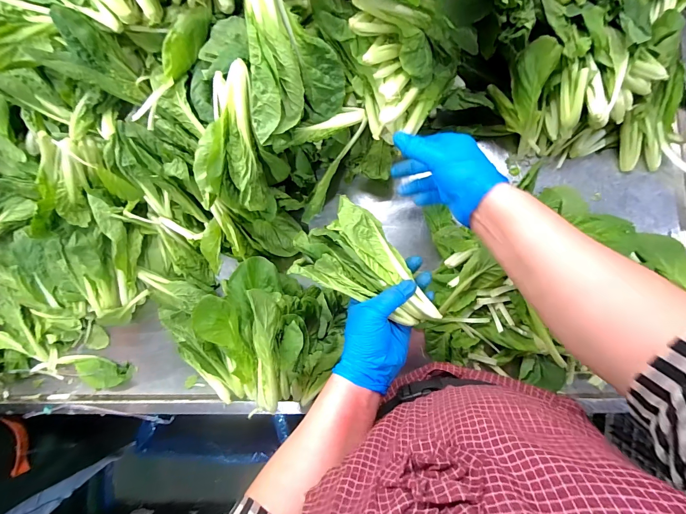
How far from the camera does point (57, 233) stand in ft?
1.639

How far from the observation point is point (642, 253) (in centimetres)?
44.5

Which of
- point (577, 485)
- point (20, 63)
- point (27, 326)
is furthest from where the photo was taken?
point (27, 326)

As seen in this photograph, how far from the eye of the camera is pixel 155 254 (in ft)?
1.776

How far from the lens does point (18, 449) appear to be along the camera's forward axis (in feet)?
1.971

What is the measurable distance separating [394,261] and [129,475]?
5.581 ft

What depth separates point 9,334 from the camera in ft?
1.920

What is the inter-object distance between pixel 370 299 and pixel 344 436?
141mm

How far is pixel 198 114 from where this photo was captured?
1.337 feet

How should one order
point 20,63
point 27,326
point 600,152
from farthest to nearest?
point 27,326, point 600,152, point 20,63

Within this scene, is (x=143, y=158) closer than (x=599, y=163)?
Yes

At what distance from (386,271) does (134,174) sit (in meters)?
0.381

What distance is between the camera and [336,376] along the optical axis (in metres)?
0.353

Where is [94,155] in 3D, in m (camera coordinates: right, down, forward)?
(-0.358, -0.146, 0.473)

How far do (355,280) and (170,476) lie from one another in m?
1.573

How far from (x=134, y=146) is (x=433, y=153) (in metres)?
0.367

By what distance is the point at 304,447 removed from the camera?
0.329m

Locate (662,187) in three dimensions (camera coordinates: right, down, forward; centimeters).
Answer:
(45.5, -9.9, 46.8)

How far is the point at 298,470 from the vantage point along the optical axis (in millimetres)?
316

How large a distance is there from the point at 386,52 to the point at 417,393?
0.389 metres

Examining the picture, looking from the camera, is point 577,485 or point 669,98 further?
point 669,98

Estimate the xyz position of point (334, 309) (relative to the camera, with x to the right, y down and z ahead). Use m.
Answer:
(-0.012, 0.078, 0.488)
